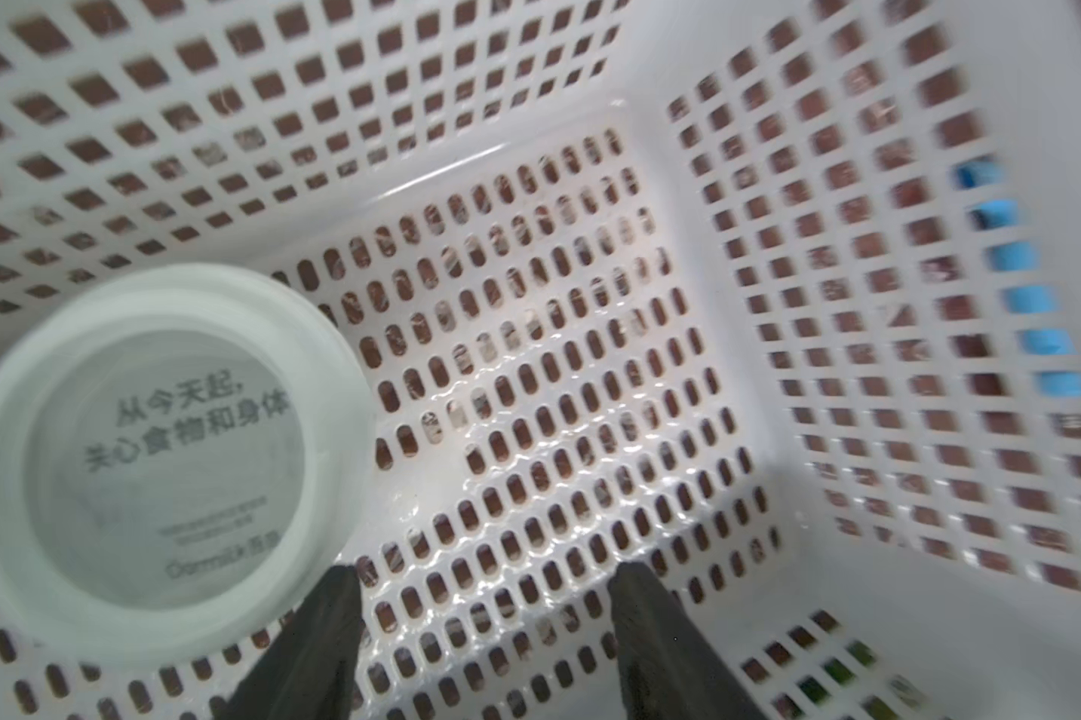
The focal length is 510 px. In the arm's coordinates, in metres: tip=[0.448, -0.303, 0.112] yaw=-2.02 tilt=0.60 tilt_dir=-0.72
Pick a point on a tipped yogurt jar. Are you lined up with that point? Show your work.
Tipped yogurt jar: pixel (163, 467)
Spot straight below the gripper: (441, 476)
Gap right in the image: about -0.061 m
Gap up in the image: about 0.021 m
Image right, in the arm's axes = (cos(yaw), sin(yaw)) = (cos(-2.02), sin(-2.02)) = (-0.434, -0.901)
Image up, in the arm's axes = (-sin(yaw), cos(yaw)) = (0.901, -0.434)
Move = gap right * image right + gap up * image up = -0.061 * (-0.434, -0.901) + 0.021 * (0.901, -0.434) = (0.045, 0.046) m
Goal = tip + move = (0.448, -0.303) + (0.045, 0.046) = (0.493, -0.257) m
Distance to move = sqrt(0.045^2 + 0.046^2) = 0.064 m
Lined up (within 0.02 m)? 0.064 >= 0.02, so no
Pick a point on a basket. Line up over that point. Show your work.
Basket: pixel (687, 4)
Spot straight below the gripper: (441, 476)
Gap right in the image: about 0.071 m
Gap up in the image: about 0.142 m
Image right, in the arm's axes = (cos(yaw), sin(yaw)) = (cos(-2.02), sin(-2.02)) = (-0.434, -0.901)
Image up, in the arm's axes = (-sin(yaw), cos(yaw)) = (0.901, -0.434)
Move = gap right * image right + gap up * image up = 0.071 * (-0.434, -0.901) + 0.142 * (0.901, -0.434) = (0.097, -0.126) m
Goal = tip + move = (0.448, -0.303) + (0.097, -0.126) = (0.545, -0.429) m
Distance to move = sqrt(0.097^2 + (-0.126)^2) = 0.159 m
Lined up already (within 0.02 m)? 0.159 >= 0.02, so no
